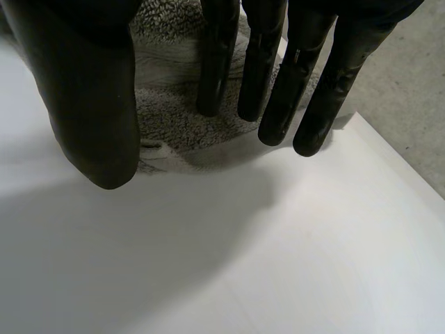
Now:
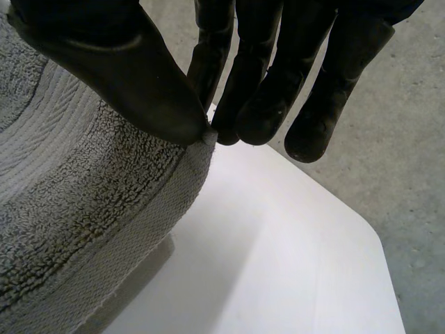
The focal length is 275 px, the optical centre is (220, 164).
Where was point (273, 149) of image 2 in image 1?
[398, 154]
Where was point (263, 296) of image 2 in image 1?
[428, 276]
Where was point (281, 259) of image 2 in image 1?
[434, 251]
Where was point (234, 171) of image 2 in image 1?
[375, 160]
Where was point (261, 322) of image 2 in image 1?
[433, 297]
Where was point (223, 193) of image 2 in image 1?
[373, 175]
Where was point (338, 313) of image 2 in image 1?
out of view
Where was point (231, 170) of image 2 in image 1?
[372, 158]
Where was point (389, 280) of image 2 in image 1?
out of view
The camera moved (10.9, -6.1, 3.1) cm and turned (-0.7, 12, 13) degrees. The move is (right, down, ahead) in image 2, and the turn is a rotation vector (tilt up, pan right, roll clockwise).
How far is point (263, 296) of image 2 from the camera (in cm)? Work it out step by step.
In image 1: (428, 276)
Lens distortion: small
Without the rotation = (428, 276) rotated by (0.7, -12, -13) degrees = (365, 221)
Parallax in x = 365 − 263 = 102 px
Pixels from centre = 365 − 220 = 145 px
Depth = (focal length × move right − pixels from centre × move ahead) ÷ parallax = (275 × 10.9 − 145 × 3.1) ÷ 102 = (2997.5 − 449.5) ÷ 102 = 2548 ÷ 102 = 25.0 cm
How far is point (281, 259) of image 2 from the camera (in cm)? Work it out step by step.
In image 1: (434, 251)
Lens distortion: small
Without the rotation = (434, 251) rotated by (0.7, -12, -13) degrees = (365, 199)
Parallax in x = 365 − 281 = 84 px
Pixels from centre = 365 − 220 = 145 px
Depth = (focal length × move right − pixels from centre × move ahead) ÷ parallax = (275 × 10.9 − 145 × 3.1) ÷ 84 = (2997.5 − 449.5) ÷ 84 = 2548 ÷ 84 = 30.3 cm
